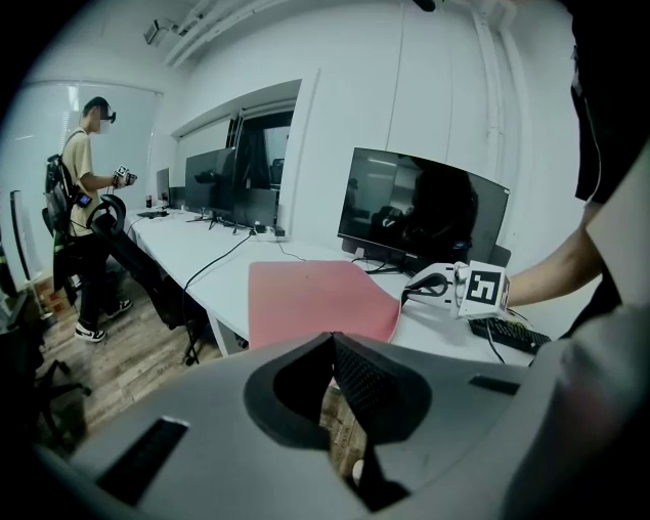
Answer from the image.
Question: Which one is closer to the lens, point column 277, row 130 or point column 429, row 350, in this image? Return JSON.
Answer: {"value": "point column 429, row 350"}

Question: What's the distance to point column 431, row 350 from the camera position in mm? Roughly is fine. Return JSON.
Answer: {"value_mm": 270}

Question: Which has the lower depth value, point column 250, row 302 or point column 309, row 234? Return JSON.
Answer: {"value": "point column 250, row 302"}

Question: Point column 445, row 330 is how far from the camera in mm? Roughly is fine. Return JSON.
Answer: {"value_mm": 332}

